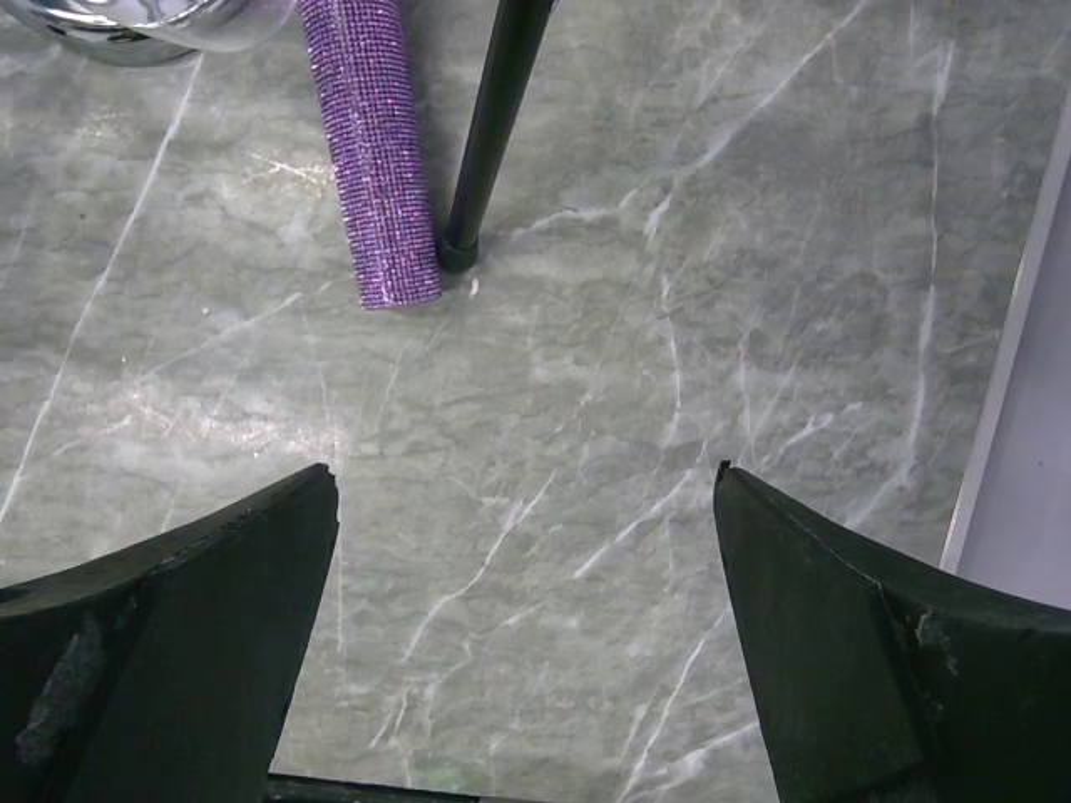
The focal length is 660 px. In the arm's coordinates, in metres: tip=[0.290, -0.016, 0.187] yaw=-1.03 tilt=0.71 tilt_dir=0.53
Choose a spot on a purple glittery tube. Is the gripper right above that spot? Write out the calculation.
Purple glittery tube: at (355, 34)
Going straight down, the gripper lands at: (538, 377)
Gap right in the picture ≈ -0.071 m
Gap up in the picture ≈ 0.143 m
Picture right, in the arm's axes = (cos(yaw), sin(yaw)) = (cos(-1.03), sin(-1.03)) = (0.515, -0.857)
Picture up, in the arm's axes = (-sin(yaw), cos(yaw)) = (0.857, 0.515)
Move = gap right * picture right + gap up * picture up = -0.071 * (0.515, -0.857) + 0.143 * (0.857, 0.515) = (0.086, 0.134) m
New position = tip + move = (0.290, -0.016) + (0.086, 0.134) = (0.376, 0.118) m
Length of the move = sqrt(0.086^2 + 0.134^2) = 0.159 m
Lined up (within 0.02 m)? 0.159 >= 0.02, so no
